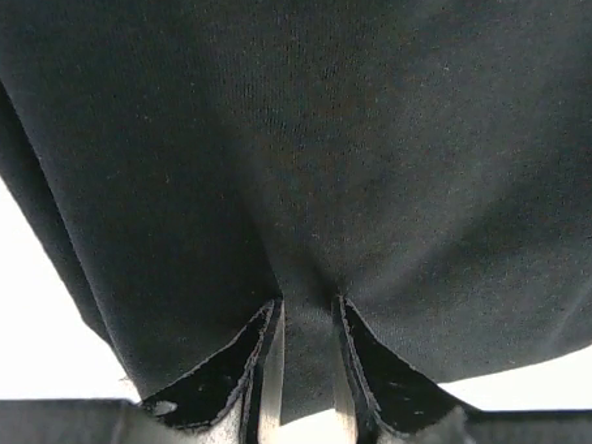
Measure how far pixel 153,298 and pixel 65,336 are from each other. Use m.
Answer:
0.027 m
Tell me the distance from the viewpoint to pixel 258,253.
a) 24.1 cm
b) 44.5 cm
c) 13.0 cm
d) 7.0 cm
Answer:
c
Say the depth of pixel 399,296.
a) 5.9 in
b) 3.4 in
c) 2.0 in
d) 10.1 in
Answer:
a
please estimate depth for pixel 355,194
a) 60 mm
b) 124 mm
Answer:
b
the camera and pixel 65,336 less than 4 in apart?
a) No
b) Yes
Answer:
a
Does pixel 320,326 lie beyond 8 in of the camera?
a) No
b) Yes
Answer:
a
